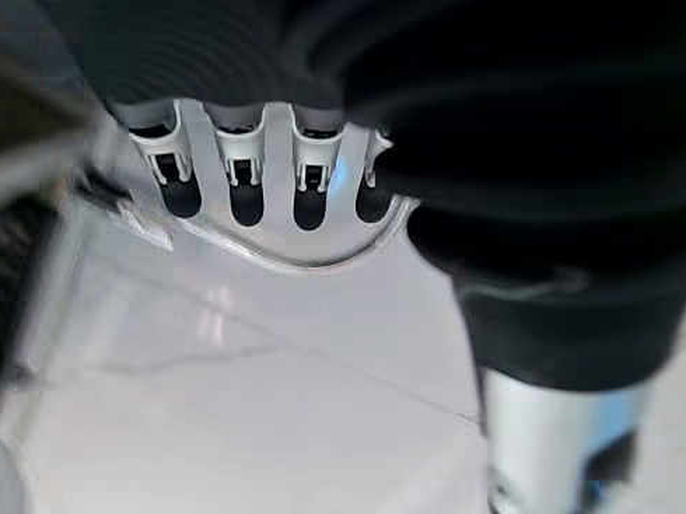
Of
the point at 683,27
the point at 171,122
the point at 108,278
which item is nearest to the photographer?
the point at 683,27

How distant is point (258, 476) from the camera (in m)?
0.71

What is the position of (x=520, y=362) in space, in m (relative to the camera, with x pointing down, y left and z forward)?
(0.015, -0.025, 0.061)

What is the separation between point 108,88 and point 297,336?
21.73 inches

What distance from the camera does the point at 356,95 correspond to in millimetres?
61

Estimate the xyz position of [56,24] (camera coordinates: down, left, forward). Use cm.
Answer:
(-3.6, 4.4, 6.9)

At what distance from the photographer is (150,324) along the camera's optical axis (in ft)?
1.97

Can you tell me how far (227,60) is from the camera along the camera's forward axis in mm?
69

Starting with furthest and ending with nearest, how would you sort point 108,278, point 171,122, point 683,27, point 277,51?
point 108,278 > point 171,122 > point 277,51 > point 683,27

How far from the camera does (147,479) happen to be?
27.93 inches

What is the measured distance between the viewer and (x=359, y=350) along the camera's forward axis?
0.62m

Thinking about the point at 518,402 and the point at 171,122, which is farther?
the point at 171,122

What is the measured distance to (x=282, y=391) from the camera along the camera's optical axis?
65.3cm

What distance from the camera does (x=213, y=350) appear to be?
2.037ft

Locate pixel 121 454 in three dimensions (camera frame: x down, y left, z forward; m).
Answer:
(0.336, 0.379, 0.688)

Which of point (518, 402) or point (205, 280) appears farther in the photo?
point (205, 280)

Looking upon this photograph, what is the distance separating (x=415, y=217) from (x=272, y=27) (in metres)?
0.03

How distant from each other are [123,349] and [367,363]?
14.28 inches

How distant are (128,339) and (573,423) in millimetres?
657

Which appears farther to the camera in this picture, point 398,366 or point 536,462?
point 398,366

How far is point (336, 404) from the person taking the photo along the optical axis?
661 mm

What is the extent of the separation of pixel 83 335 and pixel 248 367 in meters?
0.24
